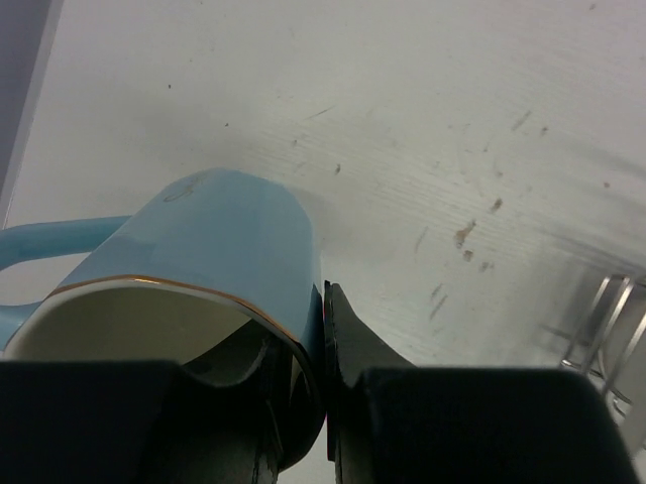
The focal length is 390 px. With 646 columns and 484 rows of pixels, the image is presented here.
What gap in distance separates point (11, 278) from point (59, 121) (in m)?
0.117

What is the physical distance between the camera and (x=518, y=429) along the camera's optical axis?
3.0 cm

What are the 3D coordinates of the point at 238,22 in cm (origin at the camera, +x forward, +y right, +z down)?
(24.4, -5.7, -13.9)

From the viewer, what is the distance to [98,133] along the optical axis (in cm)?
25.7

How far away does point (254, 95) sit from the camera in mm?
251

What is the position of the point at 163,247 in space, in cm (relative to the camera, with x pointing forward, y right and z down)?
(10.1, -4.3, 0.1)

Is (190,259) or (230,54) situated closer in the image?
(190,259)

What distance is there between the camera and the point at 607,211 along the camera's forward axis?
0.255m

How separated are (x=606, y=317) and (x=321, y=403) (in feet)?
0.730

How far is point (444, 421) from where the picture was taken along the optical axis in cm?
3.1

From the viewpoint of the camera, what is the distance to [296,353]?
9.7 centimetres

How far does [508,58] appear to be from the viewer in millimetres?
242

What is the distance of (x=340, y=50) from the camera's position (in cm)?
24.4

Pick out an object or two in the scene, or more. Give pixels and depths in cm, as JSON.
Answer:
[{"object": "table", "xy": [454, 121], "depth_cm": 24.9}]

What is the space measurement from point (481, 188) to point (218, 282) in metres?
0.212

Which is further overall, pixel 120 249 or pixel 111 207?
pixel 111 207

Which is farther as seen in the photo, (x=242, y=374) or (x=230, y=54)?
(x=230, y=54)
